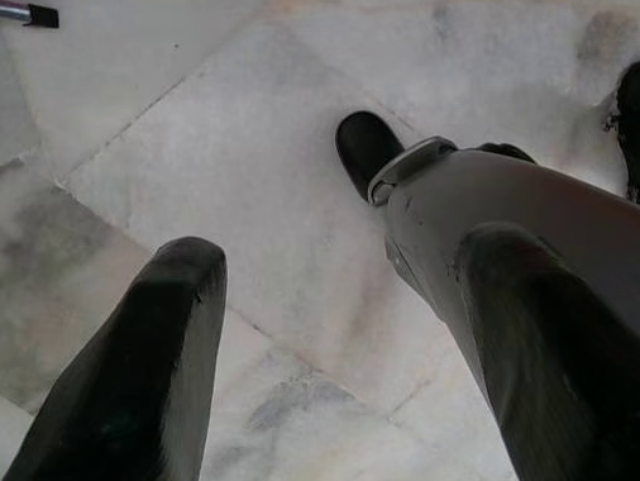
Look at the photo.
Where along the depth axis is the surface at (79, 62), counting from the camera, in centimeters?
60 centimeters or so.
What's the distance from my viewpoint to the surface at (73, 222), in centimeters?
About 64 centimeters.
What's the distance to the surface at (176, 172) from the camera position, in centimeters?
Roughly 63 centimeters from the viewpoint.
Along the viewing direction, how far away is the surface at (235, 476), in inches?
Roughly 29 inches.
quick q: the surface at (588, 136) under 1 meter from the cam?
yes
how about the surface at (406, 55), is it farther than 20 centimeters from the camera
yes
